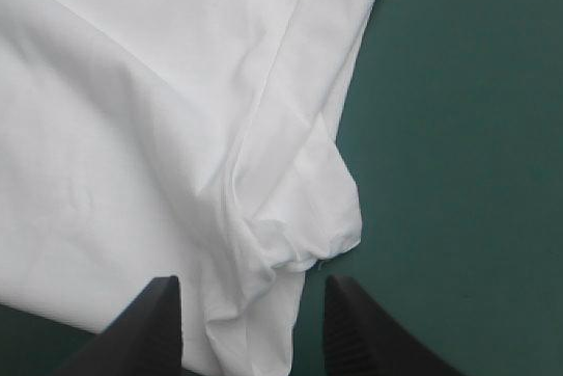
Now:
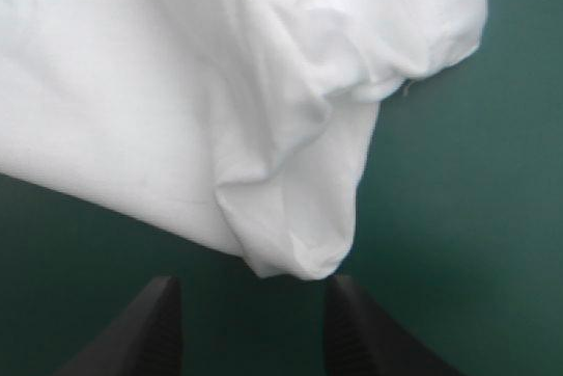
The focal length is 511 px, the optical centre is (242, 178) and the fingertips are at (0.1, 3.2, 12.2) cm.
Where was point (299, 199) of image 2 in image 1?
[257, 337]
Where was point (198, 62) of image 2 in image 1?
[195, 247]
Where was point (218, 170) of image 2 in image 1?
[206, 313]
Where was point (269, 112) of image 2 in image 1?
[239, 276]
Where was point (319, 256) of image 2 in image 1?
out of view
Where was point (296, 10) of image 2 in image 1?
[254, 220]
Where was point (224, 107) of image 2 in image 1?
[211, 274]
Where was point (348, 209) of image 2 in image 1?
[288, 343]
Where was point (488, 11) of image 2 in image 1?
[362, 222]
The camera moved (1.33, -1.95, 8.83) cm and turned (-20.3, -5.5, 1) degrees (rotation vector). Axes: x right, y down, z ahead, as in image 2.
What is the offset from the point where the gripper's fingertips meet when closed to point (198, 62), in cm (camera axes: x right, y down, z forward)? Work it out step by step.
In image 1: (195, 247)
Lens distortion: small
With the camera's turn undone = (195, 247) rotated by (20.3, 5.5, -1) degrees = (244, 64)
Shift in x = 244 − 198 = 46 px
Pixels from centre = 244 − 242 = 2 px
Depth = (focal length × move right − pixels from centre × move ahead) ÷ shift = (511 × 1.33 − 2 × 8.83) ÷ 46 = (679.63 − 17.66) ÷ 46 = 661.97 ÷ 46 = 14.4 cm
Right of the camera = (x − centre x) × depth ÷ focal length = (198 − 242) × 14.4 ÷ 511 = -1.2 cm
Down from the camera = (y − centre y) × depth ÷ focal length = (62 − 178) × 14.4 ÷ 511 = -3.3 cm
Offset = (right, down, depth) − fingertips = (-1.2, -3.3, 14.4) − (0.1, 3.2, 12.2) = (-1.3, -6.5, 2.2) cm
Would closing now pinch that exact spot? no
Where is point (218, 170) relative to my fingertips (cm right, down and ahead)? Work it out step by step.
In image 1: (206, 313)
Lens distortion: small
With the camera's turn undone = (206, 313) rotated by (20.3, 5.5, -1) degrees = (257, 129)
Shift in y = 129 − 170 = -41 px
Pixels from centre = 129 − 178 = -49 px
Depth = (focal length × move down − pixels from centre × move ahead) ÷ shift = (511 × (-1.95) − (-49) × 8.83) ÷ (-41) = (-996.45 − (-432.67)) ÷ (-41) = -563.78 ÷ (-41) = 13.8 cm
Right of the camera = (x − centre x) × depth ÷ focal length = (218 − 242) × 13.8 ÷ 511 = -0.6 cm
Down from the camera = (y − centre y) × depth ÷ focal length = (170 − 178) × 13.8 ÷ 511 = -0.2 cm
Offset = (right, down, depth) − fingertips = (-0.6, -0.2, 13.8) − (0.1, 3.2, 12.2) = (-0.7, -3.4, 1.6) cm
Would closing now pinch that exact spot? no
